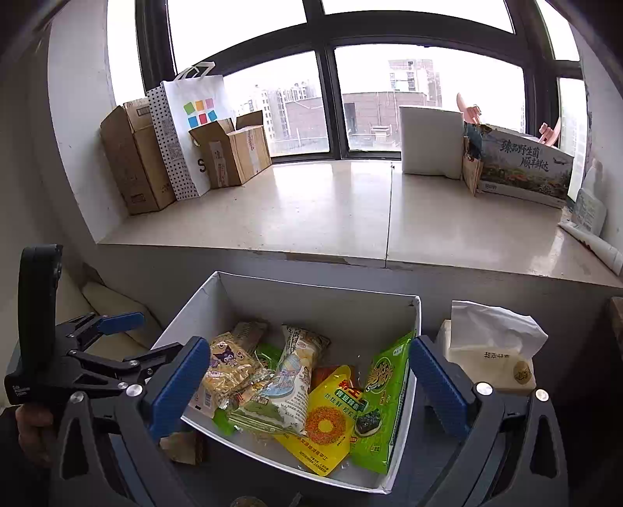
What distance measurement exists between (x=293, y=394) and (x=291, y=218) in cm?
30.2

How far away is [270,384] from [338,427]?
0.096 metres

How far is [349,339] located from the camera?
0.325 meters

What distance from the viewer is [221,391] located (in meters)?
0.260

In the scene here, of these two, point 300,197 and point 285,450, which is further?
point 300,197

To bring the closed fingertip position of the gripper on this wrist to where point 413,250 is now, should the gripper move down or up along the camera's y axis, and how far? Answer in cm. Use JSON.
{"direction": "up", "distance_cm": 6.2}

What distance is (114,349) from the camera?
716 mm

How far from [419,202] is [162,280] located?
0.611 metres

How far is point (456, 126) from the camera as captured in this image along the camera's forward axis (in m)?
0.411

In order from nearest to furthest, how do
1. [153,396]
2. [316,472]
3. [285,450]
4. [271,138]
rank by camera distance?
[153,396] → [316,472] → [285,450] → [271,138]

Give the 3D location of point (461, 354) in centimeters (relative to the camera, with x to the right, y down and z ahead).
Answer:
(17.2, 9.4, 21.5)

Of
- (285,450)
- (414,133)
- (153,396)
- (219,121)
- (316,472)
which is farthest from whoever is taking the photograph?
(219,121)

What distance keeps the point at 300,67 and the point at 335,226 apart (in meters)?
0.651

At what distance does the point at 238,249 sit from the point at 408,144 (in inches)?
18.59

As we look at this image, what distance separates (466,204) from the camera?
1.274 ft

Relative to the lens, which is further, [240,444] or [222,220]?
[222,220]

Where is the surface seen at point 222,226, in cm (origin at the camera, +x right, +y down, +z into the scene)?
(-16.7, -8.6, 45.0)

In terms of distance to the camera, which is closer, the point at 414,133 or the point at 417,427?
the point at 417,427

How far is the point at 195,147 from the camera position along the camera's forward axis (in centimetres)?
61.1

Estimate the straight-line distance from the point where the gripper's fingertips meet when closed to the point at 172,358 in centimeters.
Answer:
10.8

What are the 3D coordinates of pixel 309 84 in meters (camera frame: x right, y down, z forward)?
(0.009, -0.622, 0.628)

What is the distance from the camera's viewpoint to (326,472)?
191 mm

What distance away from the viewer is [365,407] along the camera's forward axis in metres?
0.227

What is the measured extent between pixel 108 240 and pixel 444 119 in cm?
102.1

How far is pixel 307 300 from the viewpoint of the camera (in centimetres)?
30.8

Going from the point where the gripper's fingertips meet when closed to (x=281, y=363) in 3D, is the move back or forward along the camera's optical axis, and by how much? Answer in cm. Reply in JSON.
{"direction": "forward", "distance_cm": 13.2}

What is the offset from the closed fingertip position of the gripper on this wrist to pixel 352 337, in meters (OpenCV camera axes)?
(0.062, 0.058, 0.192)
